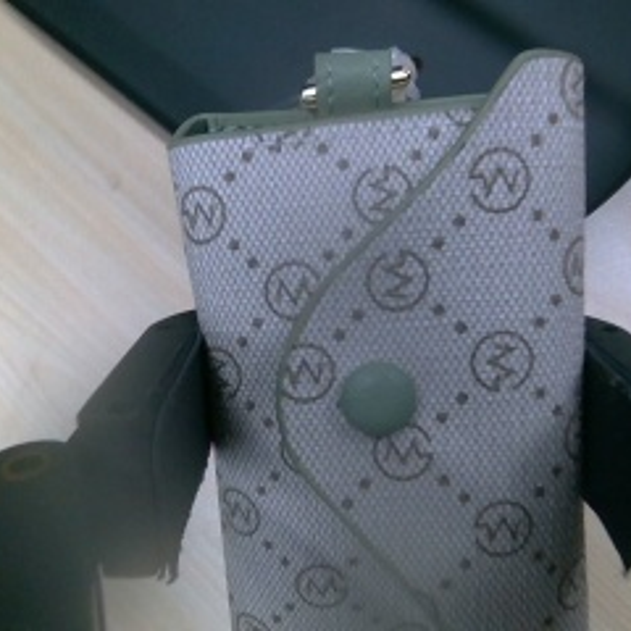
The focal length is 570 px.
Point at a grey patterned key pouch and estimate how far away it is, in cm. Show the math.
Pixel: (385, 214)
Edge pixels: (206, 340), (582, 340)
Apparent span = 582 − 206 = 376 px
True span ≈ 5.3 cm
Distance = focal length × true span / apparent span = 570 × 5.3 / 376 = 8.0 cm
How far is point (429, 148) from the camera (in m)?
0.07
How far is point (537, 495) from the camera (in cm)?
8.0
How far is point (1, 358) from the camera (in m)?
0.23
